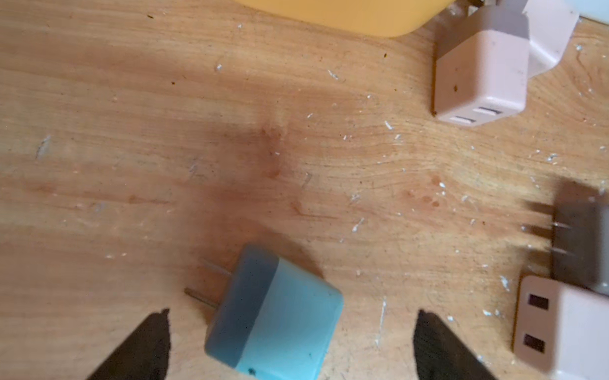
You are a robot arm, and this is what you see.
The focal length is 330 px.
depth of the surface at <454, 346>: 8.5 cm
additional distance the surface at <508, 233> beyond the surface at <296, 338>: 5.7 cm
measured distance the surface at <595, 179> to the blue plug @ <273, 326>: 20.4 cm
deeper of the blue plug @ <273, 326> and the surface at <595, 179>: the surface at <595, 179>
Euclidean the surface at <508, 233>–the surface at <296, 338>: 13.1 cm
